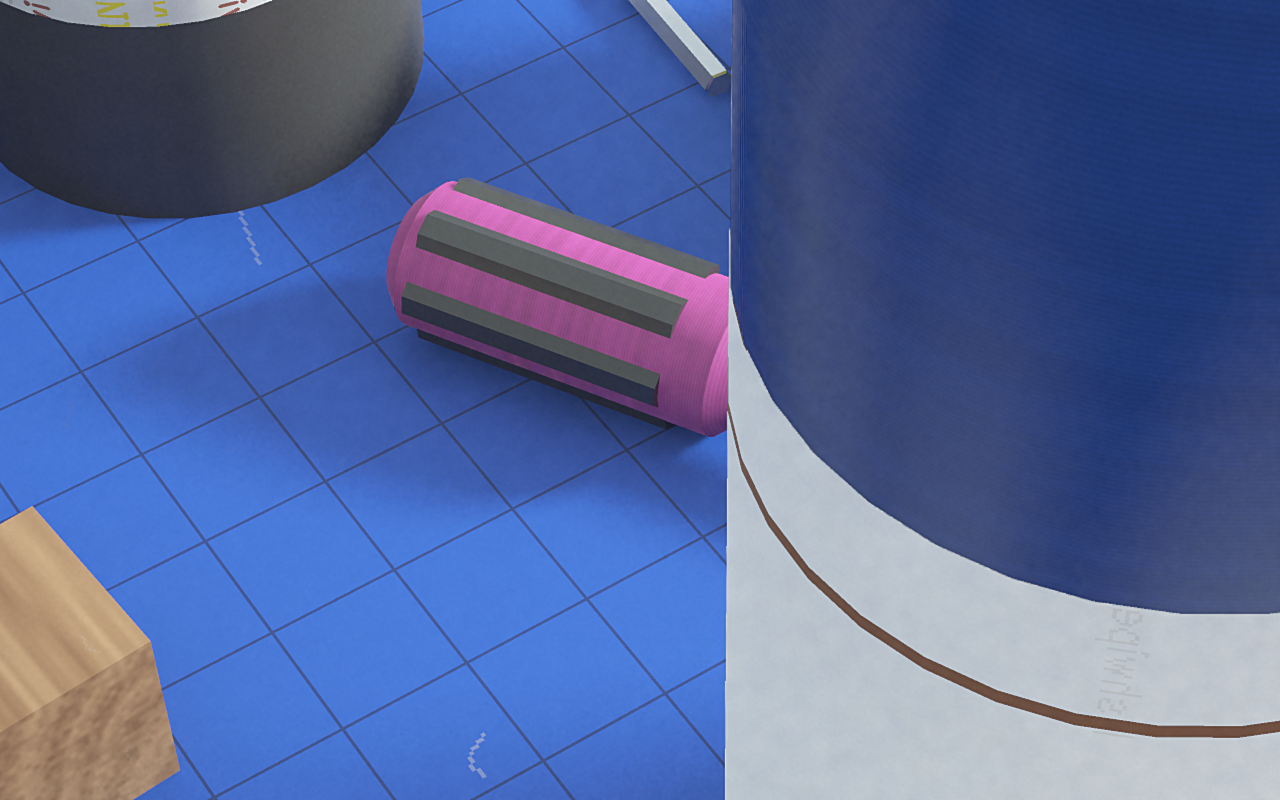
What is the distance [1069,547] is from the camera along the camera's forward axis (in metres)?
0.230

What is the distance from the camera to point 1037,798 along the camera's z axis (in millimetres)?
255

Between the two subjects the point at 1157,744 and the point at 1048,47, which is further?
the point at 1157,744

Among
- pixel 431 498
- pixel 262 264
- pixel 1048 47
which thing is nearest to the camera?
pixel 1048 47

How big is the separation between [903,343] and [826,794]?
6.5 centimetres

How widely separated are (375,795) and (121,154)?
118 millimetres

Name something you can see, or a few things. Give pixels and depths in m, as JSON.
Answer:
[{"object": "screwdriver", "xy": [566, 303], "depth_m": 0.433}]

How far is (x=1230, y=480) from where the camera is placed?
0.221 m

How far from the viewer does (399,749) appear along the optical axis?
40.8 cm

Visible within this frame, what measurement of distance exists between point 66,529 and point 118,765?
0.050m

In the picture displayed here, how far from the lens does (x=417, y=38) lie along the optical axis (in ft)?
1.610

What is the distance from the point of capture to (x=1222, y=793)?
251 mm

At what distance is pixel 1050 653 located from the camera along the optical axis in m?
0.240

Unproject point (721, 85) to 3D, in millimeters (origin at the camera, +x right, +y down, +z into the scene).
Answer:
(13, -51, 490)

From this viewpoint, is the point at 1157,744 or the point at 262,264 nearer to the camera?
the point at 1157,744

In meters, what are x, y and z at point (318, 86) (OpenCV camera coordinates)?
(-0.049, -0.048, 0.466)

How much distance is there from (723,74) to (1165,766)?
256 mm

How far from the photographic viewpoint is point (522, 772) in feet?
1.328
